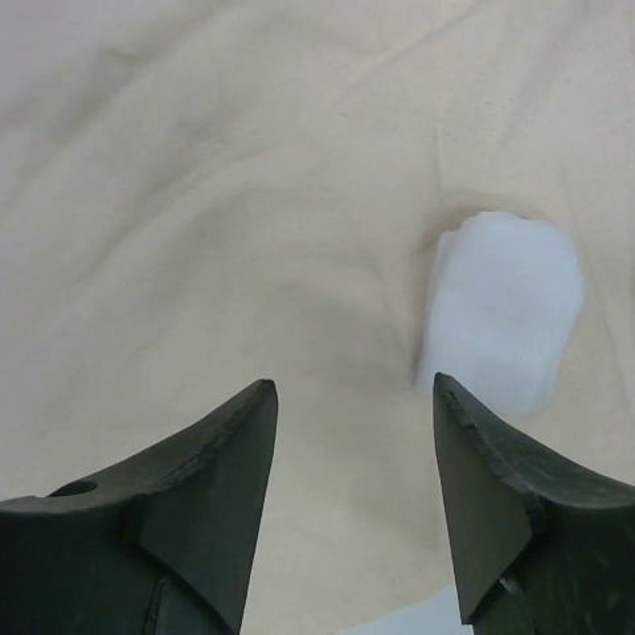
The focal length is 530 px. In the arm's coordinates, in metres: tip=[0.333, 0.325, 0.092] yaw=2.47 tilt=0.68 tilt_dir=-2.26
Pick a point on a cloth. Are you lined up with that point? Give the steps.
Cloth: pixel (506, 281)
Going straight down, the gripper lands at: (357, 343)
Error right in the image ≈ 0.058 m
Error up in the image ≈ 0.024 m
Image right, in the arm's axes = (cos(yaw), sin(yaw)) = (cos(2.47), sin(2.47)) = (-0.783, 0.622)
Image up, in the arm's axes = (-sin(yaw), cos(yaw)) = (-0.622, -0.783)
Move = error right * image right + error up * image up = 0.058 * (-0.783, 0.622) + 0.024 * (-0.622, -0.783) = (-0.060, 0.017) m
New position = tip + move = (0.333, 0.325) + (-0.060, 0.017) = (0.273, 0.342) m
Distance to move = sqrt((-0.060)^2 + 0.017^2) = 0.062 m
Lined up (within 0.02 m)? 0.062 >= 0.02, so no
